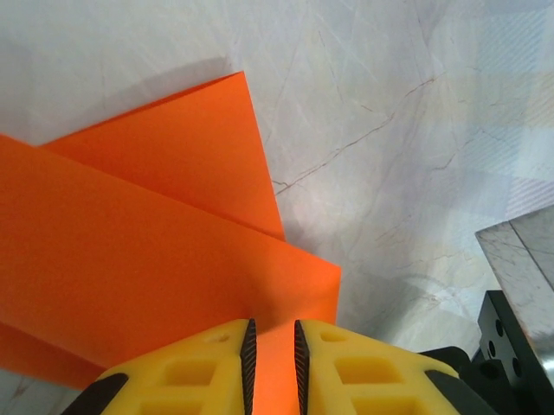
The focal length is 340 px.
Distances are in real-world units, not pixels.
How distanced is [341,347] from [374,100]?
0.09 metres

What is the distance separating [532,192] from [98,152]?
0.46m

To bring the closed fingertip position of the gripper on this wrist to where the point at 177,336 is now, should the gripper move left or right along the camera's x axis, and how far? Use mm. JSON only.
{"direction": "left", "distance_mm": 22}

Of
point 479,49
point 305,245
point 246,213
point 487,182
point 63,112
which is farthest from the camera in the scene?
point 487,182

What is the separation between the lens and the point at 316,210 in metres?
0.11

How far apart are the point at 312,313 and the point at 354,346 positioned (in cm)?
3.7

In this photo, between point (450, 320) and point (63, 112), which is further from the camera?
point (450, 320)

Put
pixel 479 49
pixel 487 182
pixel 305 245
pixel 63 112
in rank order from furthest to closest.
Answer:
pixel 487 182 → pixel 479 49 → pixel 305 245 → pixel 63 112

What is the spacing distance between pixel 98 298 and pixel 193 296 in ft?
0.07

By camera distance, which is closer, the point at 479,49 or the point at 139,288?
the point at 139,288

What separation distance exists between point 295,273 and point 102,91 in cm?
6.7

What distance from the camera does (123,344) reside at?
69mm

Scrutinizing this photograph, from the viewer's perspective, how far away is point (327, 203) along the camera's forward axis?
0.12 m

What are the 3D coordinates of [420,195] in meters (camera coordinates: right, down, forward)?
(0.074, -0.006, 0.169)

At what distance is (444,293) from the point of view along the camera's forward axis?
0.23 metres

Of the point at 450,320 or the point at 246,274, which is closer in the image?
the point at 246,274

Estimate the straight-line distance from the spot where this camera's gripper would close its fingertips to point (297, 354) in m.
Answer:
0.008

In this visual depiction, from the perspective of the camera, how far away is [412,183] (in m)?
0.16

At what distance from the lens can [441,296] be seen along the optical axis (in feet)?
0.76

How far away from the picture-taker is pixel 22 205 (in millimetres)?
54

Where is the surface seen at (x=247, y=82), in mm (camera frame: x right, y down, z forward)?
(-6, -31, 83)

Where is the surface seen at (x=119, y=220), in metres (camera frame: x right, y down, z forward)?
(-0.029, 0.002, 0.063)

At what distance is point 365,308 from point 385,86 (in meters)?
0.10

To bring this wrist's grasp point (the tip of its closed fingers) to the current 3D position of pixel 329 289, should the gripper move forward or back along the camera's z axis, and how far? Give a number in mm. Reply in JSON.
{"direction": "forward", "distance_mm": 20}

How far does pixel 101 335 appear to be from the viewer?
0.215 ft

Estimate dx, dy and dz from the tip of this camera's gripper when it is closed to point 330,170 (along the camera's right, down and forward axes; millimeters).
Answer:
(19, -48, 21)

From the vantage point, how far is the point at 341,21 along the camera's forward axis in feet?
0.33
